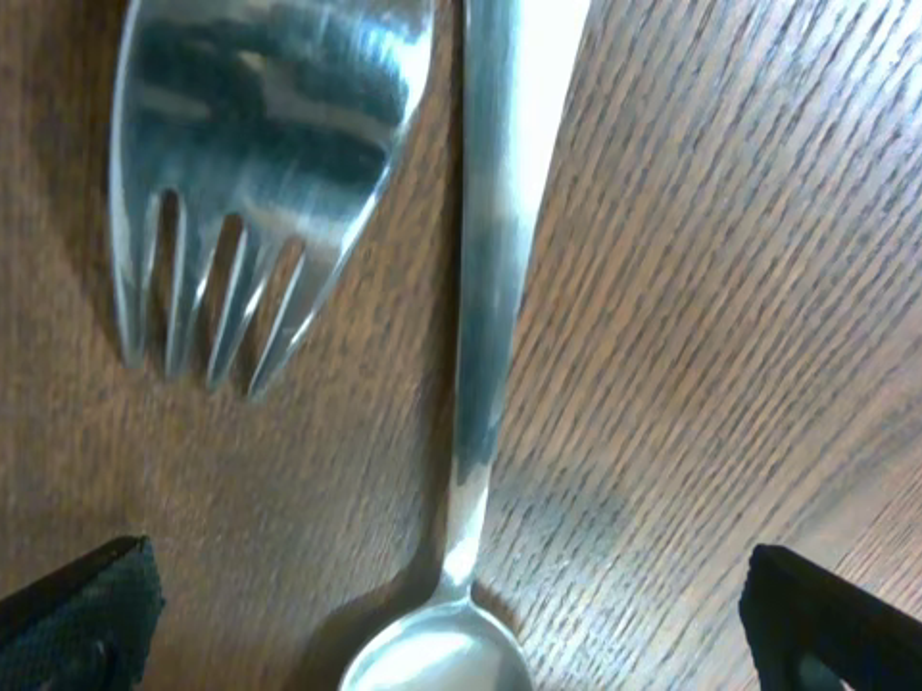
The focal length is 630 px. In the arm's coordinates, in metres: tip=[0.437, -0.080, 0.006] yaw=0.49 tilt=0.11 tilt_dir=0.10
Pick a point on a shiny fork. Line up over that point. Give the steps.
Shiny fork: pixel (269, 87)
Spot straight below the gripper: (439, 527)
Offset right in the picture ≈ -0.019 m
Offset up in the picture ≈ 0.068 m
Picture right, in the arm's axes = (cos(yaw), sin(yaw)) = (cos(0.49), sin(0.49)) = (0.882, 0.471)
Picture up, in the arm's axes = (-sin(yaw), cos(yaw)) = (-0.471, 0.882)
Move = offset right × picture right + offset up × picture up = -0.019 × (0.882, 0.471) + 0.068 × (-0.471, 0.882) = (-0.049, 0.051) m
Goal = tip + move = (0.437, -0.080) + (-0.049, 0.051) = (0.388, -0.029) m
Length of the move = √((-0.049)² + 0.051²) = 0.071 m
Lined up before the move (within 0.02 m)? 0.071 ≥ 0.02, so no
